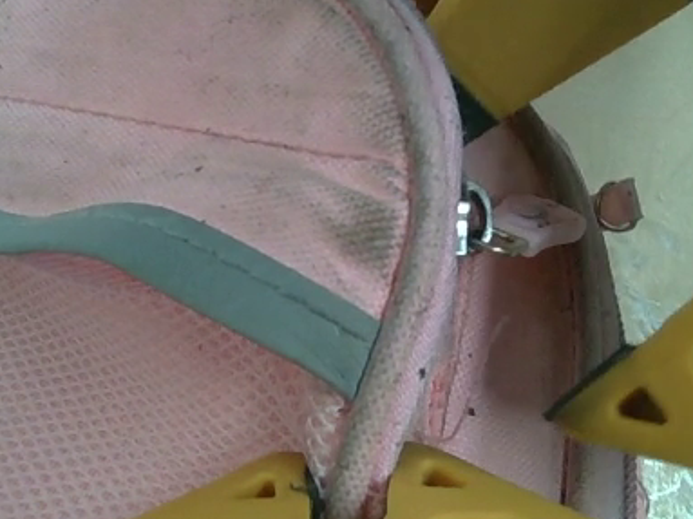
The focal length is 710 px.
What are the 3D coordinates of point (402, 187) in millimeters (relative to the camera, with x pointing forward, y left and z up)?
(85, -7, 9)

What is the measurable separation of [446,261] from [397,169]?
13mm

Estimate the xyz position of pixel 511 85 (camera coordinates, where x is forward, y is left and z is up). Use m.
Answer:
(0.120, -0.028, 0.030)

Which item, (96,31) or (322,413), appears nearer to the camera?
(322,413)

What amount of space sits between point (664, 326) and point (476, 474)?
2.7 cm

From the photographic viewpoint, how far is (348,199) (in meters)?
0.089

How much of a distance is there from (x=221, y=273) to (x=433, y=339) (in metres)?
0.030

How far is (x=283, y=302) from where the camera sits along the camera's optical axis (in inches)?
3.50

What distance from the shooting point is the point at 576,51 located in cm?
12.1

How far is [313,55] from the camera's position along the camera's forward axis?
0.091m

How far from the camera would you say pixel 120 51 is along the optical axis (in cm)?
10.7

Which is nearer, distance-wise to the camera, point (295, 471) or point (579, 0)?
point (295, 471)

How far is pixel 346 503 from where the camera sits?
78mm

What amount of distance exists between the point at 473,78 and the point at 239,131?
4.0 centimetres

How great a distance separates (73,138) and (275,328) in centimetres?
5.3

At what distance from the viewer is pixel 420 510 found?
7.4 centimetres

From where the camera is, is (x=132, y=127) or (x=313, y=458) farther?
(x=132, y=127)

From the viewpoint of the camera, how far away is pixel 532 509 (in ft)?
0.243

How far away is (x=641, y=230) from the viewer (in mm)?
255

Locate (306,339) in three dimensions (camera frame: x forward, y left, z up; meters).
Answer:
(0.086, 0.005, -0.010)
